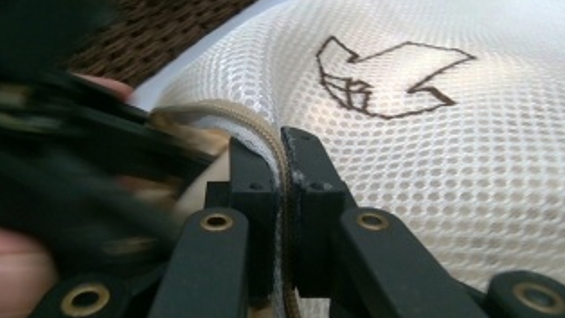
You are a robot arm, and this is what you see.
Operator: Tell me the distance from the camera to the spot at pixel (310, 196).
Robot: 7.8 centimeters
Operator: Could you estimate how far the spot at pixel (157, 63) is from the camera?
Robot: 32.0 centimeters
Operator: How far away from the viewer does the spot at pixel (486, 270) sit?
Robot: 11.4 centimeters
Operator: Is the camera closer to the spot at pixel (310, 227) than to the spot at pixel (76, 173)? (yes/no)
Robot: yes
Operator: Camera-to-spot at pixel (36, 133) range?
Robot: 10.3 centimeters
